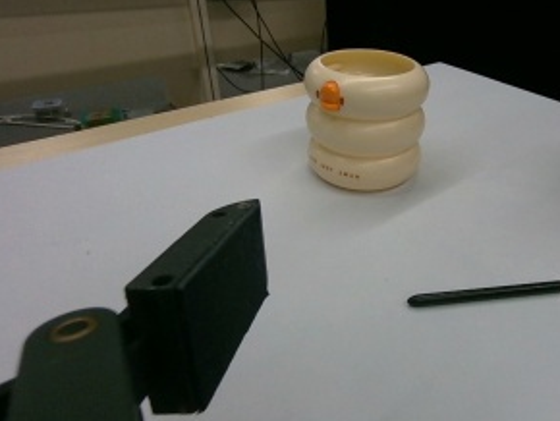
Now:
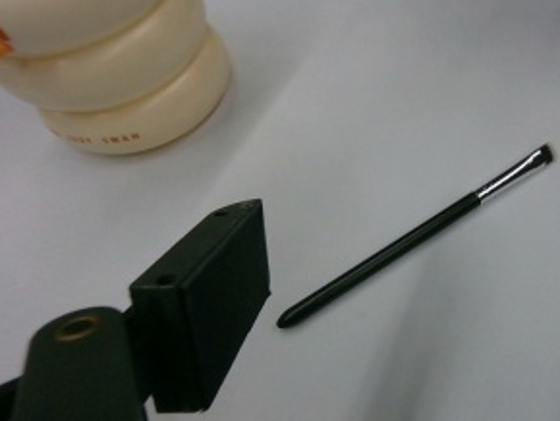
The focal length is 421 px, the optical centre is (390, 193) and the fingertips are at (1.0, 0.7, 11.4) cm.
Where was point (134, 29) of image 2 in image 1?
[388, 122]
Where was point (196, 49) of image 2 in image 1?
[408, 147]
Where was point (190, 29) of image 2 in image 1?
[410, 136]
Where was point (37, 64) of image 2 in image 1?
[339, 121]
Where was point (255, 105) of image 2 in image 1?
[426, 191]
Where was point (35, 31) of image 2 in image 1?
[354, 105]
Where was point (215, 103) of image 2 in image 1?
[402, 181]
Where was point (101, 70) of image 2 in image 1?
[361, 135]
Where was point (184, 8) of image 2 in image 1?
[414, 124]
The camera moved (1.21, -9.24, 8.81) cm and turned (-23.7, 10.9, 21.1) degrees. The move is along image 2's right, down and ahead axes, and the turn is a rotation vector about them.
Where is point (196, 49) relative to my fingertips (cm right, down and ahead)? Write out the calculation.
Match in image 1: (408, 147)
Lens distortion: small
Without the rotation = (408, 147) rotated by (23.7, -10.9, -21.1) degrees = (268, -36)
Shift in y = -36 - 49 = -85 px
Pixels from centre = -36 - 193 = -229 px
Depth = (focal length * move down - pixels from centre * move ahead) / shift = (421 * (-9.24) - (-229) * 8.81) / (-85) = (-3890.04 - (-2017.49)) / (-85) = -1872.55 / (-85) = 22.0 cm
Right of the camera ~ -10.3 cm
Down from the camera ~ -7.6 cm
From the fingertips = (right, down, depth) - fingertips = (-10.3, -7.6, 22.0) - (1.0, 0.7, 11.4) = (-11.3, -8.3, 10.6) cm
Is that point where the fingertips would close? no
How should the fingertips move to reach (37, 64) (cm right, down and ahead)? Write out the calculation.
Match in image 1: (339, 121)
Lens distortion: small
Without the rotation = (339, 121) rotated by (23.7, -10.9, -21.1) degrees = (174, -42)
Shift in x = 174 - 37 = 137 px
Pixels from centre = 174 - 390 = -216 px
Depth = (focal length * move right - pixels from centre * move ahead) / shift = (421 * 1.21 - (-216) * 8.81) / 137 = (509.41 - (-1902.96)) / 137 = 2412.37 / 137 = 17.6 cm
Right of the camera ~ -14.9 cm
Down from the camera ~ -5.5 cm
From the fingertips = (right, down, depth) - fingertips = (-14.9, -5.5, 17.6) - (1.0, 0.7, 11.4) = (-15.9, -6.2, 6.2) cm
Is that point where the fingertips would close? no
